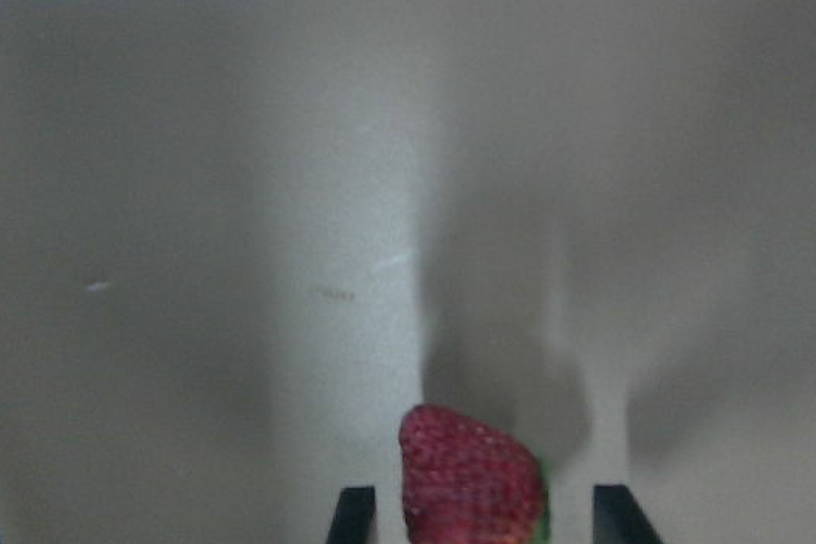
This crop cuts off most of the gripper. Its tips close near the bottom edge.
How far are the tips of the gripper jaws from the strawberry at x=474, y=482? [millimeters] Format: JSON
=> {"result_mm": 19}
